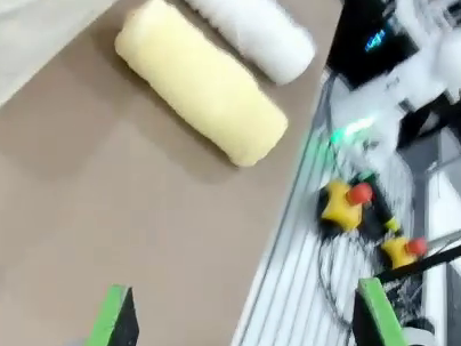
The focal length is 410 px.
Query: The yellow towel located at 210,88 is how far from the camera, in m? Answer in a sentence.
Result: The camera sees the yellow towel located at 210,88 at a depth of 0.426m.
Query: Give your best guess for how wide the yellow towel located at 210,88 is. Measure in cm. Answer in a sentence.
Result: From the image, the width of the yellow towel located at 210,88 is estimated at 8.4cm.
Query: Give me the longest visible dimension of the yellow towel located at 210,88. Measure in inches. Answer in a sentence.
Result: The true length of the yellow towel located at 210,88, not its pixel size, is 8.2in.
